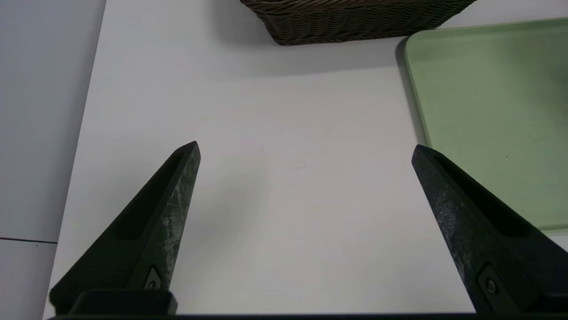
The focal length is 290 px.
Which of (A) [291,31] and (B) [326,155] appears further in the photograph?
(A) [291,31]

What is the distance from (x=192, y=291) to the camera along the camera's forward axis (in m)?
0.291

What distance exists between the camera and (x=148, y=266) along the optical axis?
74 mm

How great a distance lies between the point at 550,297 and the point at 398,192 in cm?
26.2

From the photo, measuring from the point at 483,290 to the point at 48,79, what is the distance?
0.446m

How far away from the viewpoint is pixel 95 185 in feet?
1.109

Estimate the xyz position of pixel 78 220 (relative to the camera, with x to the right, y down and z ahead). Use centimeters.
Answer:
(-23.5, 6.7, 32.4)

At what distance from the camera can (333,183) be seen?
32.3 centimetres

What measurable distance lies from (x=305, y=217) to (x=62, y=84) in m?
0.345

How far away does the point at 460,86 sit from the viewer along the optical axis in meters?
0.357

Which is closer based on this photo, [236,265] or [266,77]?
[236,265]

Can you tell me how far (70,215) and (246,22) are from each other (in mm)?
339

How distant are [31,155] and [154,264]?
0.334 meters

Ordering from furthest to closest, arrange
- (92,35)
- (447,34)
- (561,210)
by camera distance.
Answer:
(92,35) > (447,34) > (561,210)

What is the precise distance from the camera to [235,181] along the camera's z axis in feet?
1.084

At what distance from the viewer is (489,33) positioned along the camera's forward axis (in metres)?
0.381

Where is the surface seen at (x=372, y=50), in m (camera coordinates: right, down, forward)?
(0.120, -0.150, 0.385)

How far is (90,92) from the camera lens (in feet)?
1.272

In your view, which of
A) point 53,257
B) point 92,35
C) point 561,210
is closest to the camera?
point 561,210

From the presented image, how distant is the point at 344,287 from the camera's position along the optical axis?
0.284m

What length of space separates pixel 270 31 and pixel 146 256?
1.163 feet

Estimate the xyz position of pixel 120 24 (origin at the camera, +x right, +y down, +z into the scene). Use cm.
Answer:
(-24.8, -20.9, 43.0)
